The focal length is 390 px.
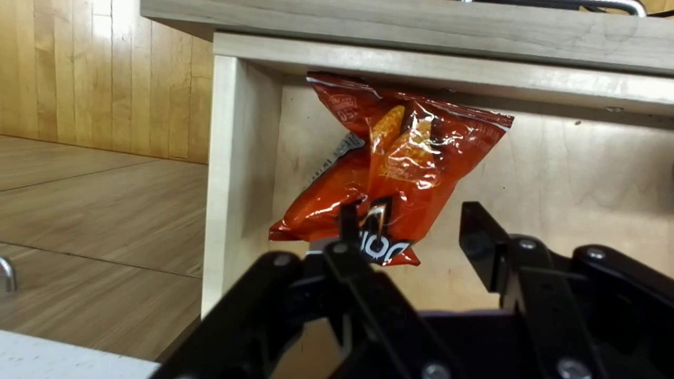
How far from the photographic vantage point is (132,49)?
1.04 m

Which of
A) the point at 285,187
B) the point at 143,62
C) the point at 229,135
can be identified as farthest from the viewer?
the point at 143,62

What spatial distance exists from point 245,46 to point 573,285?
0.584ft

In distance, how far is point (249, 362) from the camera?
0.08 m

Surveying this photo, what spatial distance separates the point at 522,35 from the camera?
0.580 ft

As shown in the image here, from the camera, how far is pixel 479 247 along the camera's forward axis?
149mm

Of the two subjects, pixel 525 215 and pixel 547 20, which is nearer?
pixel 547 20

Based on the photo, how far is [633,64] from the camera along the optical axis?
175 millimetres

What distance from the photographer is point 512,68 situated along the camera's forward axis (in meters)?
0.19

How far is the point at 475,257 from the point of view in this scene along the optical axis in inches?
6.03

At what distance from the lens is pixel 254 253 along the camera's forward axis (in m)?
0.29

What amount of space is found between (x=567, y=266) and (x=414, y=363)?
0.08 meters

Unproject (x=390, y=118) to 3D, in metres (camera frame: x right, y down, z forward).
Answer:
(0.027, -0.038, 0.206)

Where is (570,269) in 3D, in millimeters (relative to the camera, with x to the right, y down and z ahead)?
(72, 25, 120)

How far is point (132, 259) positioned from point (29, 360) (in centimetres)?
21.0

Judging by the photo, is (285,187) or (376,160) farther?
(285,187)

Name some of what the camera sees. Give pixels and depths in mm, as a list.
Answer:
- shiny red-orange chip bag [394,173]: 211 mm

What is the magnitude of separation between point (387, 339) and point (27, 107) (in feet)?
4.64
